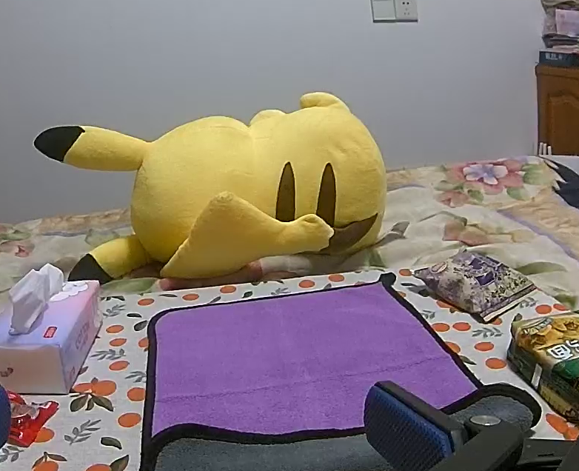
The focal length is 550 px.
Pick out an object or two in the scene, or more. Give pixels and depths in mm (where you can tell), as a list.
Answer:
- big yellow plush toy (246, 198)
- small red wrapper (31, 413): 420 mm
- flowery bed cover (520, 198): 1067 mm
- purple snack bag (475, 281): 618 mm
- tissue box (42, 339): 461 mm

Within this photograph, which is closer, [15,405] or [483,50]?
[15,405]

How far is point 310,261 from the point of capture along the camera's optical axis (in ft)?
2.714

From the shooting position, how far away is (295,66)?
5.903 feet

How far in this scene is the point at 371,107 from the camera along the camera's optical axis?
1888 millimetres

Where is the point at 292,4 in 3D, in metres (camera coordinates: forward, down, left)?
(1.737, -0.768, -0.033)

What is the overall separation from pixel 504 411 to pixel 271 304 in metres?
0.325

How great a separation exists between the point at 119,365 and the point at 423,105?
5.417 ft

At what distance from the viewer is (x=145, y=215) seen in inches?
30.07

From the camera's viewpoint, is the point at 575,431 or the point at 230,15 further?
the point at 230,15

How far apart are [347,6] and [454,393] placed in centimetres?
160.0

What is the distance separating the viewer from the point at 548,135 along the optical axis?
194.7cm

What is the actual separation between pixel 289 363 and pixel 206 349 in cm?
9.0

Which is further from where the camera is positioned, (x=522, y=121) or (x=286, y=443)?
(x=522, y=121)

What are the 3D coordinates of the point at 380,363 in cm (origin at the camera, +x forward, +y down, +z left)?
(51.1, 12.0, -8.9)

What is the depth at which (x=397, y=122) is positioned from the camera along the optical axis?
75.68 inches

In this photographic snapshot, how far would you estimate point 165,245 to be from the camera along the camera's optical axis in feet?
2.530

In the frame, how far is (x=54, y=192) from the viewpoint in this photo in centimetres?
176.9
